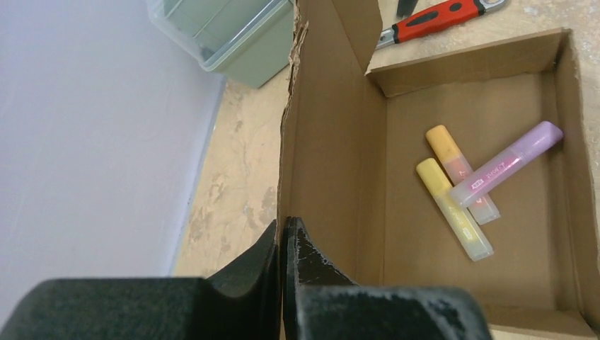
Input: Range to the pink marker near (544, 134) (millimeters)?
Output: 291 millimeters
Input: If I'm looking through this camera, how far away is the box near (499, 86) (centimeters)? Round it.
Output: 34 centimeters
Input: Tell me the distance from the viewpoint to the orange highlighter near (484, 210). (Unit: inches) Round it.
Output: 12 inches
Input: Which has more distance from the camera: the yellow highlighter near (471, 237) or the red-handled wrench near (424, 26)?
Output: the red-handled wrench
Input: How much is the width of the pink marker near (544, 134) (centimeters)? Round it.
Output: 2 centimeters
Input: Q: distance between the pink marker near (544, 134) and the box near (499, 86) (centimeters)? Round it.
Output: 8 centimeters
